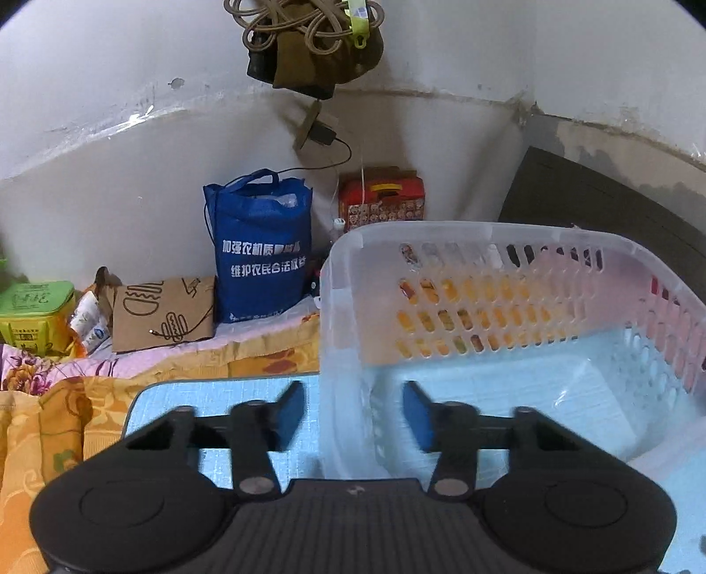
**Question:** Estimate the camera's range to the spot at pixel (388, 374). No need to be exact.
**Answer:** I'd say 25 cm.

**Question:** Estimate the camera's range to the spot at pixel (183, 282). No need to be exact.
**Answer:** I'd say 81 cm.

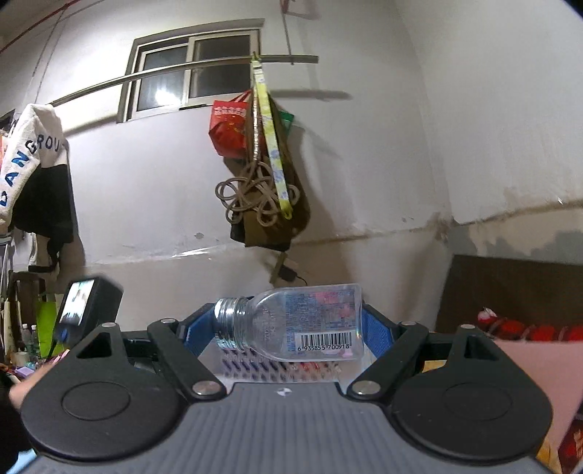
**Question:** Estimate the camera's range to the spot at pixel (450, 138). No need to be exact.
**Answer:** I'd say 107 cm.

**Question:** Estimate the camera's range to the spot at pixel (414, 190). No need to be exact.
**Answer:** I'd say 115 cm.

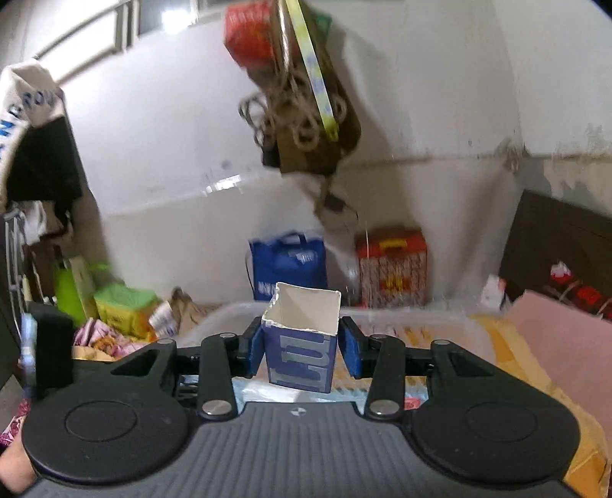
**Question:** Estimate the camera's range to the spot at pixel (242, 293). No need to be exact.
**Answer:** I'd say 107 cm.

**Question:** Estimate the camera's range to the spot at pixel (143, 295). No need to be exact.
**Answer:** I'd say 102 cm.

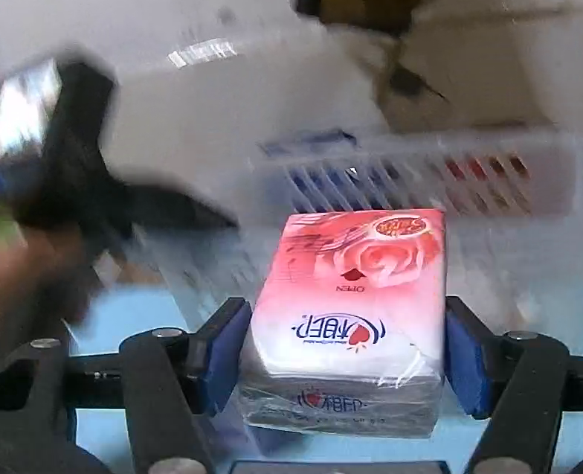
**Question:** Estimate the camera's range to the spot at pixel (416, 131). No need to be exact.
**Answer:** I'd say 110 cm.

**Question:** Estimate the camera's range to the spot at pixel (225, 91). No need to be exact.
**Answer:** I'd say 111 cm.

